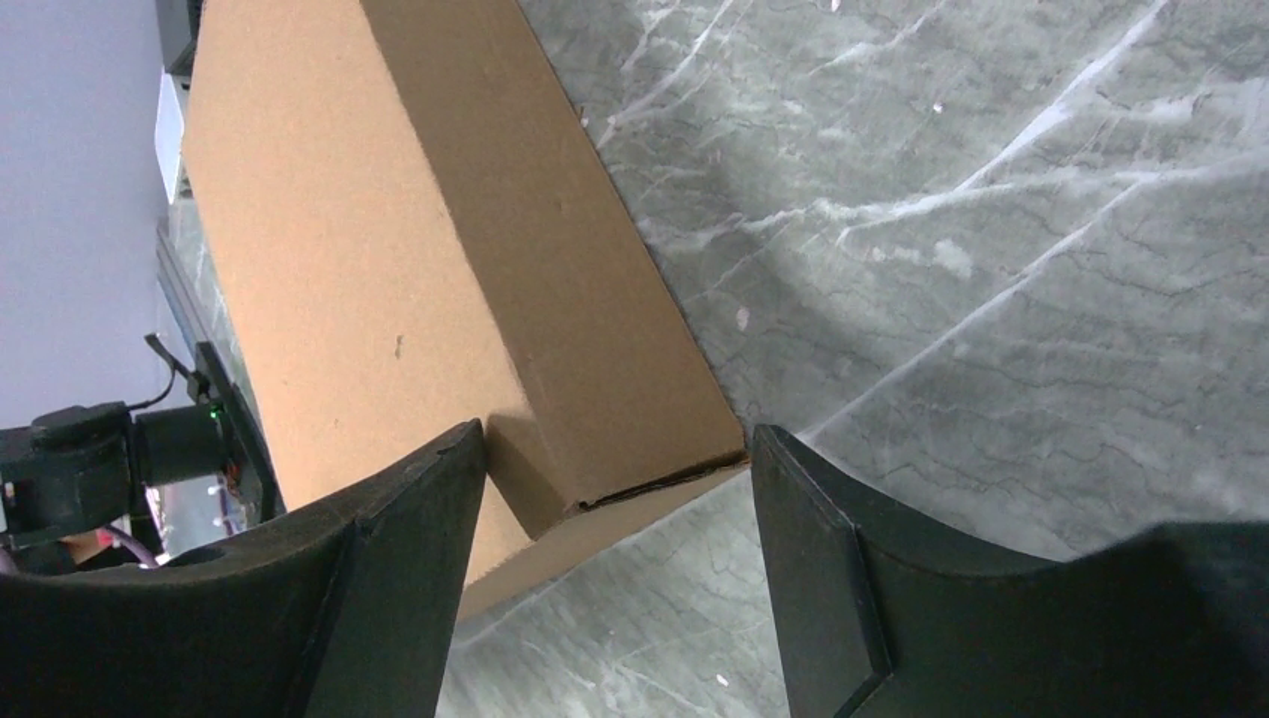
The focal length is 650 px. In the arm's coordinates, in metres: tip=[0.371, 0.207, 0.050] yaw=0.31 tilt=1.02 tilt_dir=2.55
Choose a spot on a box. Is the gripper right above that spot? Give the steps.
Box: at (446, 295)
Where the gripper would land: (621, 437)
Gap right in the picture ≈ -0.034 m
Gap up in the picture ≈ 0.033 m
Picture right, in the arm's axes = (cos(yaw), sin(yaw)) = (cos(0.31), sin(0.31)) = (0.952, 0.305)
Picture up, in the arm's axes = (-sin(yaw), cos(yaw)) = (-0.305, 0.952)
Move = gap right × picture right + gap up × picture up = -0.034 × (0.952, 0.305) + 0.033 × (-0.305, 0.952) = (-0.042, 0.021) m
New position = tip + move = (0.371, 0.207) + (-0.042, 0.021) = (0.329, 0.228) m
Distance to move = √((-0.042)² + 0.021²) = 0.047 m
Lined up (within 0.02 m)? 0.047 ≥ 0.02, so no
